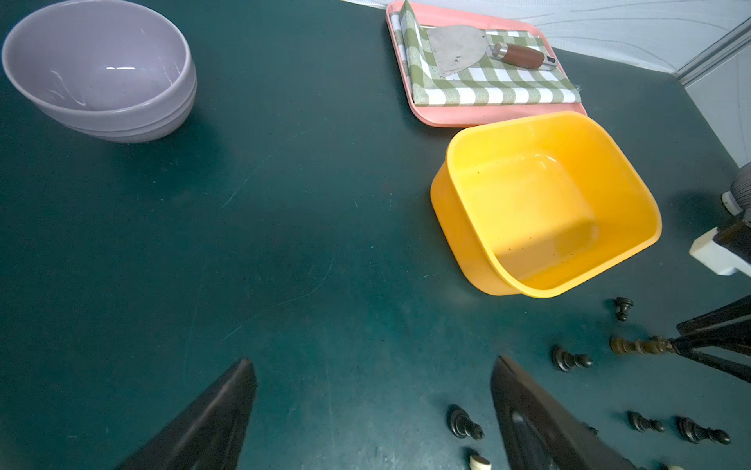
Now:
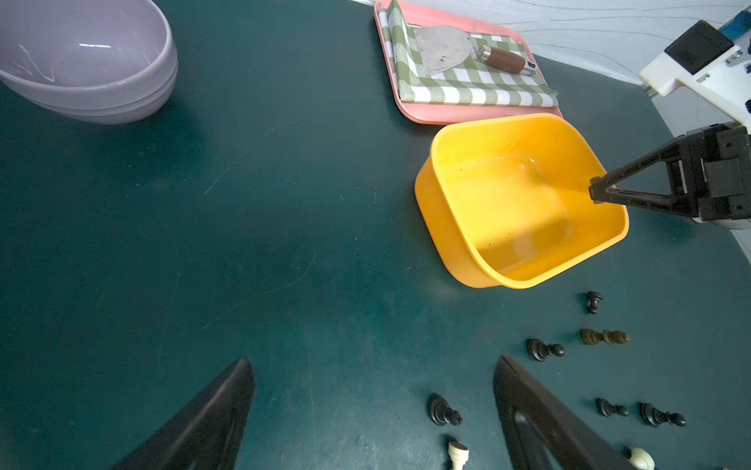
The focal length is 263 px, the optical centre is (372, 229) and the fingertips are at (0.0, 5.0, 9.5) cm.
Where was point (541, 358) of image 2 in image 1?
[567, 369]
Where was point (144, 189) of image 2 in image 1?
[167, 203]
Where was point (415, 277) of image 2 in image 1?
[432, 285]
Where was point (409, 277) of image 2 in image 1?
[426, 285]
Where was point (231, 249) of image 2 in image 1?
[250, 260]
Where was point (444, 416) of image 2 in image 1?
[465, 429]
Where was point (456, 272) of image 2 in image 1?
[474, 279]
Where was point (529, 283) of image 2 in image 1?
[552, 292]
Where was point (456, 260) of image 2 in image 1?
[475, 267]
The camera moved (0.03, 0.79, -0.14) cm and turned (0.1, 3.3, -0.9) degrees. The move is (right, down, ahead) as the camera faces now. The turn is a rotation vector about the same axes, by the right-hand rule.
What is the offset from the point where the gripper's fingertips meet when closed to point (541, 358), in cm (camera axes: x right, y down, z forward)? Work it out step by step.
In image 1: (567, 369)
Lens distortion: small
With the camera's turn undone = (567, 369) rotated by (-0.1, -3.3, 0.9) degrees = (543, 367)
Shift in y = 367 - 358 = 9 px, too small to triangulate
Depth by eye ≈ 26.9 cm
Right of the camera ≈ 17.4 cm
Down from the camera ≈ 12.4 cm
Offset = (right, down, depth) - fingertips = (17.4, 12.4, 26.9) - (0.0, 5.0, 9.5) = (17.4, 7.4, 17.4) cm
Between the fingers? no
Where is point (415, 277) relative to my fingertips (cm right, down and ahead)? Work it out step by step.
In image 1: (432, 285)
Lens distortion: small
With the camera's turn undone = (432, 285) rotated by (-0.1, -3.3, 0.9) degrees = (415, 286)
Shift in y = 286 - 277 = 9 px, too small to triangulate
Depth by eye ≈ 26.5 cm
Right of the camera ≈ 4.4 cm
Down from the camera ≈ 4.6 cm
Offset = (right, down, depth) - fingertips = (4.4, 4.6, 26.5) - (0.0, 5.0, 9.5) = (4.4, -0.4, 17.0) cm
Between the fingers? no
